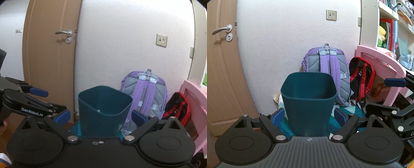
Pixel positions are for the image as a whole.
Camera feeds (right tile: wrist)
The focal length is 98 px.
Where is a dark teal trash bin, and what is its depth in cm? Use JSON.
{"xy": [308, 103], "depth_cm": 32.8}
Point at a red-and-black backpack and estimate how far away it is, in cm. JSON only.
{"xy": [361, 80], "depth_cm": 64.5}
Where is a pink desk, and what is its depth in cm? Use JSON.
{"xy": [388, 61], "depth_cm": 42.6}
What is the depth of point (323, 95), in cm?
55.8
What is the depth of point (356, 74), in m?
0.711
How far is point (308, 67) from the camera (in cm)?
63.3
